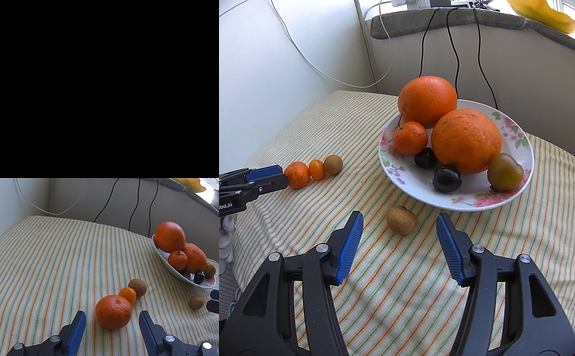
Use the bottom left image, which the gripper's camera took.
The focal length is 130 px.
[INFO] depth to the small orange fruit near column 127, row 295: 0.149 metres
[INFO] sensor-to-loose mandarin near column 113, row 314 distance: 0.117 metres
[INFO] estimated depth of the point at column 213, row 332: 0.151 metres
